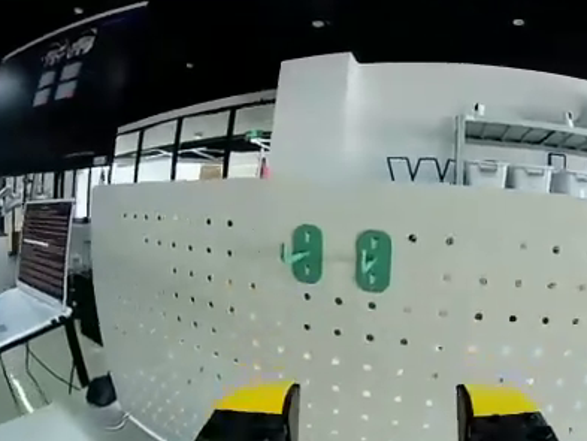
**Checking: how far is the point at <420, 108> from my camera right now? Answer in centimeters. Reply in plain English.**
Relative to the camera, the point at <420, 108> sits at a depth of 254.2 cm.

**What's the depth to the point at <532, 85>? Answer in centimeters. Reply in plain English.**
Along the camera's viewing axis, the point at <532, 85> is 203.6 cm out.

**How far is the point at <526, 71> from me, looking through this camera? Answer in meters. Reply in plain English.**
The camera is separated from the point at <526, 71> by 2.058 m.

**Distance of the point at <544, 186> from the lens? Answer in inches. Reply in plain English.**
Relative to the camera, the point at <544, 186> sits at a depth of 62.6 in.

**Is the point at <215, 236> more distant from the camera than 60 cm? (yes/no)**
No

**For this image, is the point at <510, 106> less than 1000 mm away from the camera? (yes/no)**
No

